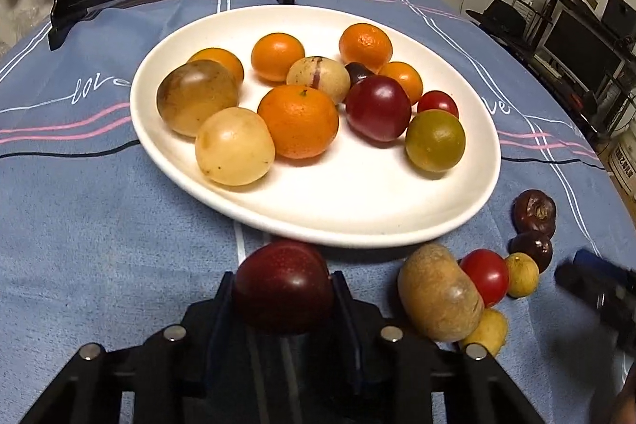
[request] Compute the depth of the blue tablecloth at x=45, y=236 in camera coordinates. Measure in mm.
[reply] 122 millimetres
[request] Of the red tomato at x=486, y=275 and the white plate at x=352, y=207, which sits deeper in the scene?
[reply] The white plate
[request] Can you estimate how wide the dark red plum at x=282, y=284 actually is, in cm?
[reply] 3 centimetres
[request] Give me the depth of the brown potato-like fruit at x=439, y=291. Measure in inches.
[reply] 4 inches
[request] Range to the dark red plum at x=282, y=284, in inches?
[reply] 4 inches
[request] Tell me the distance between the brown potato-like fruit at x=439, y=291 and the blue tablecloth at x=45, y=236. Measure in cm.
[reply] 19 centimetres
